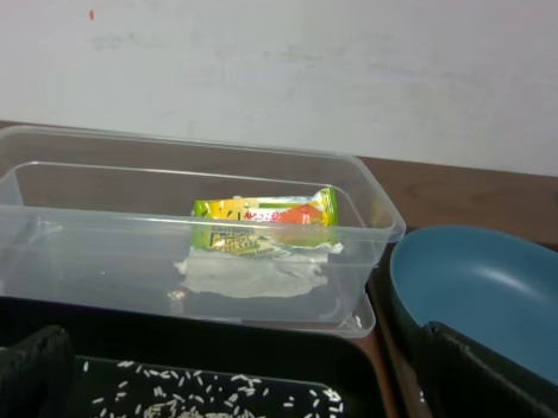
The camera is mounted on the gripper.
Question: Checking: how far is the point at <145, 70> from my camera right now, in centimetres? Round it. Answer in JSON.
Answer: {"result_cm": 53}

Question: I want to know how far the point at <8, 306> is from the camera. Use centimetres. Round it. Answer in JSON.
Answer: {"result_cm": 23}

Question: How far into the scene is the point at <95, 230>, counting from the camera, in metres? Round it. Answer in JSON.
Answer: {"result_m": 0.24}

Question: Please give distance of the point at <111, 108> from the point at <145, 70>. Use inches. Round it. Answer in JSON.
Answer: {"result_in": 3}

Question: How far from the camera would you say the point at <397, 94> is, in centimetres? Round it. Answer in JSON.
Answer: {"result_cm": 58}

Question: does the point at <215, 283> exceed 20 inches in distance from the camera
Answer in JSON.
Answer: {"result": false}

